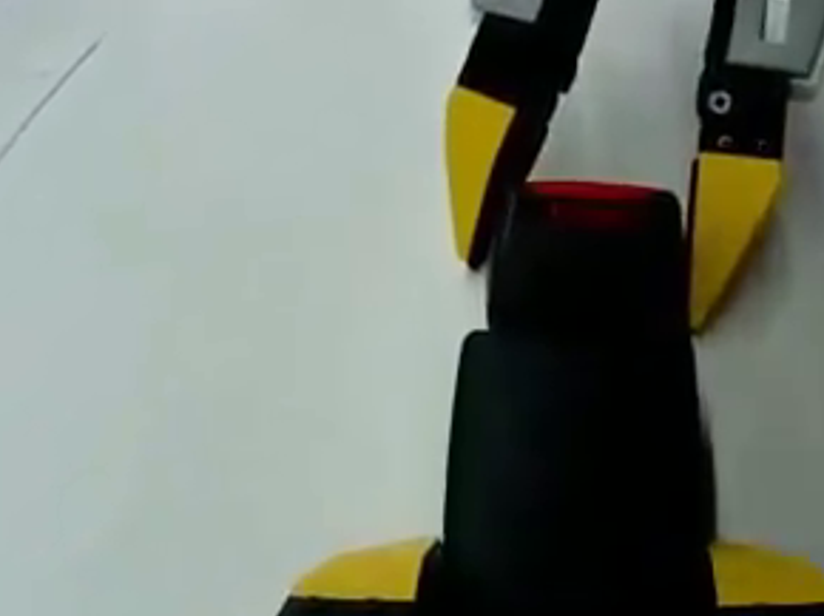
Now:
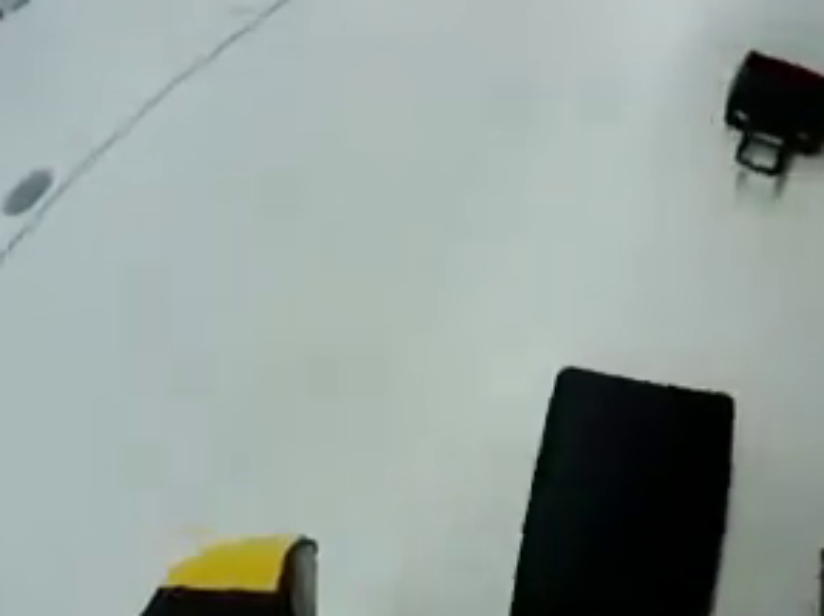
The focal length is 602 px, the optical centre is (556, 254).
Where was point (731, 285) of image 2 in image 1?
hidden
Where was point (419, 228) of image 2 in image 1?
[250, 240]
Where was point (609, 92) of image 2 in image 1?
[427, 48]
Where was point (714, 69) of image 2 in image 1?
hidden
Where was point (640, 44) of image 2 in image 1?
out of view
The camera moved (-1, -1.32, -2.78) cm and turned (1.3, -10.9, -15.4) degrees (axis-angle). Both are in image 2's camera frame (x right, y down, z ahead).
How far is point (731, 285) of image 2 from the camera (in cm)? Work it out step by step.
Match in image 1: hidden, so can't triangulate
Depth ≈ 22.0 cm
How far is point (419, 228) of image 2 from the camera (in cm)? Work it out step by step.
Match in image 1: (250, 240)
Lens distortion: too large to triangulate
Depth ≈ 23.6 cm
